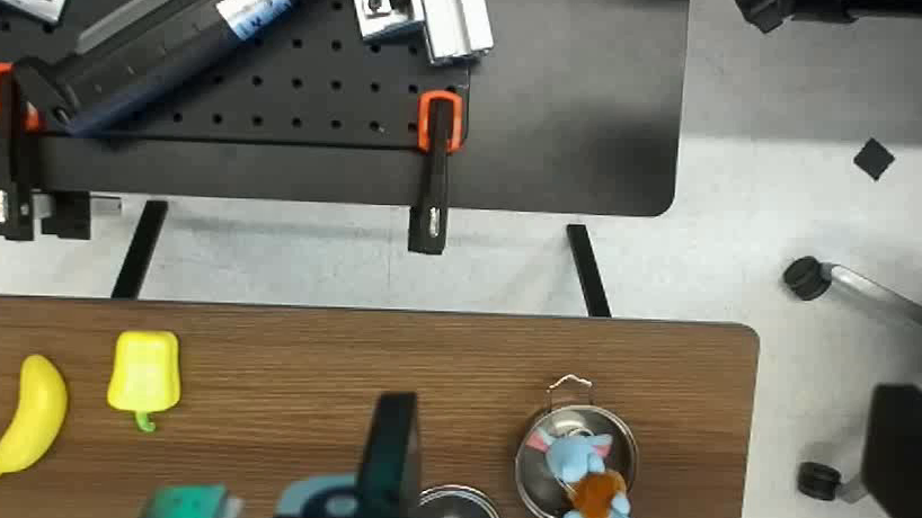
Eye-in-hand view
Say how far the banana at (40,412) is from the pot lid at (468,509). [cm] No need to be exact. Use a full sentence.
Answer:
In the real scene, the banana at (40,412) and the pot lid at (468,509) are separated by 33 cm, point to point.
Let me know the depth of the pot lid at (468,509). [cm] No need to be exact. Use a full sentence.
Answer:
The camera sees the pot lid at (468,509) at a depth of 67 cm.
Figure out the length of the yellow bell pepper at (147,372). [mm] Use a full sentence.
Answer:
Judging from the image, the yellow bell pepper at (147,372) is about 76 mm long.
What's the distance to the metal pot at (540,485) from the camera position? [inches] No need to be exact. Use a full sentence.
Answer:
The depth of the metal pot at (540,485) is 27 in.
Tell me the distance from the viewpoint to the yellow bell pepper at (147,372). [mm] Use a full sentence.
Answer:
The camera is separated from the yellow bell pepper at (147,372) by 605 mm.
